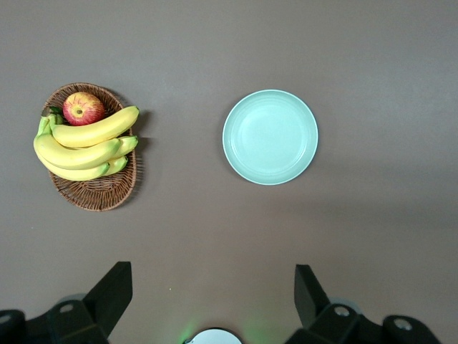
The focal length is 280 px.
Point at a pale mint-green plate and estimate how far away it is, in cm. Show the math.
Position in the image: (270, 129)
Opposite edges: (222, 137), (318, 137)
Size in the image = 318 - 222 = 96 px
True size ≈ 19.7 cm
Depth = focal length × true size / size in the image = 280 × 19.7 / 96 = 57.5 cm
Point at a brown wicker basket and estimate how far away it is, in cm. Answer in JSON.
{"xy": [102, 193], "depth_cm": 64.0}
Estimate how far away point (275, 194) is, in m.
0.62
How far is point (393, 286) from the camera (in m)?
0.65
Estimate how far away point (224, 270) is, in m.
0.67
